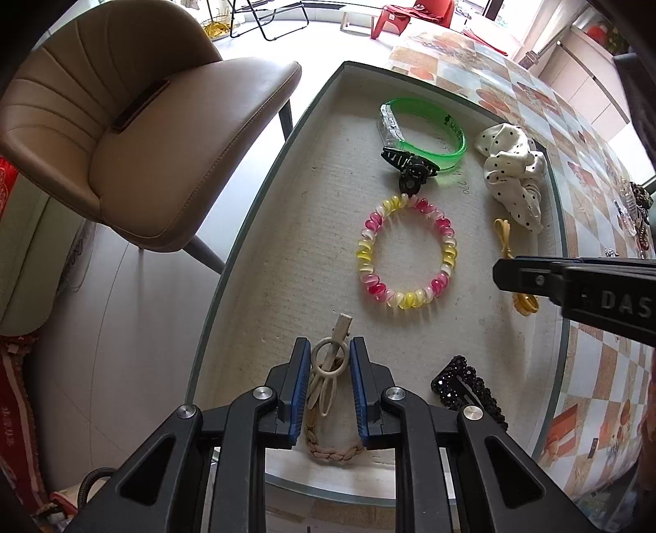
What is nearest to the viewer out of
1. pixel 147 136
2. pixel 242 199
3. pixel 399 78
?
pixel 399 78

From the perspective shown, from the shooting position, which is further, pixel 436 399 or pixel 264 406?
pixel 436 399

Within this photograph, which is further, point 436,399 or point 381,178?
point 381,178

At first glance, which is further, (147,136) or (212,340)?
(147,136)

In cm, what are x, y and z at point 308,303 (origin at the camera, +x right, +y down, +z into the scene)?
(-1.2, 1.3, 14.0)

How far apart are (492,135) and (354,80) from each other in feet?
0.412

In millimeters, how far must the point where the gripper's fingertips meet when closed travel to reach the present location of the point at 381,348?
29

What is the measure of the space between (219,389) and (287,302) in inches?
2.50

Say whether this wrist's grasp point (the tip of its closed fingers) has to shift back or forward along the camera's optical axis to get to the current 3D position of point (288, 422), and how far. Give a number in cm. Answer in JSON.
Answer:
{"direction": "back", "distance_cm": 5.9}

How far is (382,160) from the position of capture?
0.166m

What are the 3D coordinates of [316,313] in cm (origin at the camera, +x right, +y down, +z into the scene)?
(-0.8, 1.8, 13.9)

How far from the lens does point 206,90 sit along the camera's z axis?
0.350 meters

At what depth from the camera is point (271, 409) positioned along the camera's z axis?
0.075 meters

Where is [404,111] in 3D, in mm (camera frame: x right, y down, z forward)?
(64, -147, 179)

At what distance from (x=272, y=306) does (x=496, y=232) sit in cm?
16.5

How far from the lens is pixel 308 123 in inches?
5.61

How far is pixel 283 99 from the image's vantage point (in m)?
0.396

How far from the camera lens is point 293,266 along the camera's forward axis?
0.474 feet

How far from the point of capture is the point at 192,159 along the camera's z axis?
0.309m

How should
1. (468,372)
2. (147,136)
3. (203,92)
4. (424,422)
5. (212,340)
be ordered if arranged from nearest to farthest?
(424,422) → (212,340) → (468,372) → (147,136) → (203,92)

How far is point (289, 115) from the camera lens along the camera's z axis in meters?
0.537

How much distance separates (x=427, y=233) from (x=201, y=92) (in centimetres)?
50.4

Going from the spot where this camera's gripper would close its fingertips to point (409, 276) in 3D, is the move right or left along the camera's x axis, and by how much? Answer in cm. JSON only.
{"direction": "right", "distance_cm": 4.7}

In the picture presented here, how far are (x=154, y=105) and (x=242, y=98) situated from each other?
0.225 meters

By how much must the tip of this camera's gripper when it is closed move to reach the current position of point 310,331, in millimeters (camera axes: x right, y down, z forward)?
(-11, -7, 6)

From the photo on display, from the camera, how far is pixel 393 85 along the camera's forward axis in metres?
0.167

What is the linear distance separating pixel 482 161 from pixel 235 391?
10.00 inches
